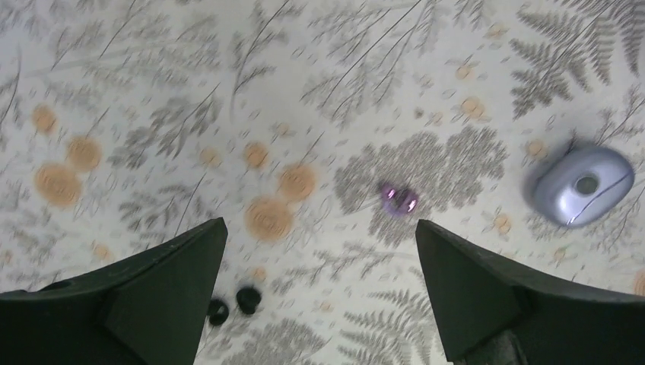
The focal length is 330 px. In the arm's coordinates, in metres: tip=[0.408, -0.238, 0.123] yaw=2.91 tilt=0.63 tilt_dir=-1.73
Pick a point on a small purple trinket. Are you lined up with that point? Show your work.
Small purple trinket: pixel (399, 198)
Spot straight below the gripper: (329, 176)
Gap right in the image: about 0.057 m
Gap up in the image: about -0.017 m
Image right, in the arm's axes = (cos(yaw), sin(yaw)) = (cos(2.91), sin(2.91)) = (-0.973, 0.230)
Image up, in the arm's axes = (-sin(yaw), cos(yaw)) = (-0.230, -0.973)
Move = gap right * image right + gap up * image up = 0.057 * (-0.973, 0.230) + (-0.017) * (-0.230, -0.973) = (-0.052, 0.030) m
New position = tip + move = (0.408, -0.238) + (-0.052, 0.030) = (0.356, -0.208) m
Distance to move = sqrt((-0.052)^2 + 0.030^2) = 0.060 m
Lined up (within 0.02 m)? 0.060 >= 0.02, so no
